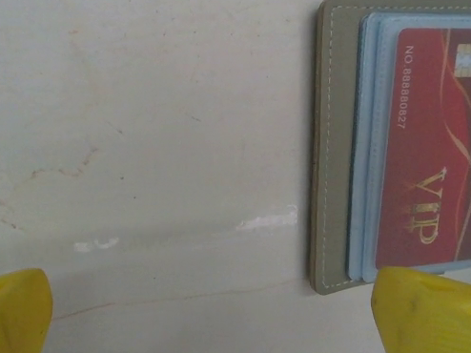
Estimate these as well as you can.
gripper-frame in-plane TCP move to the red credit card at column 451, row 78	right 0.09 m, then up 0.04 m
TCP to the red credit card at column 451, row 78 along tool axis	0.06 m
